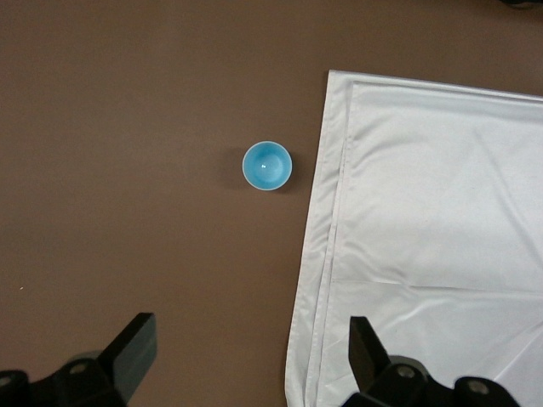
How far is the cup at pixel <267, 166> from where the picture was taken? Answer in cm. 58.8 cm
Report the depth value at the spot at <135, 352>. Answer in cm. 12.9 cm
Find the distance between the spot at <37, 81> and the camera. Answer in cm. 59.5 cm
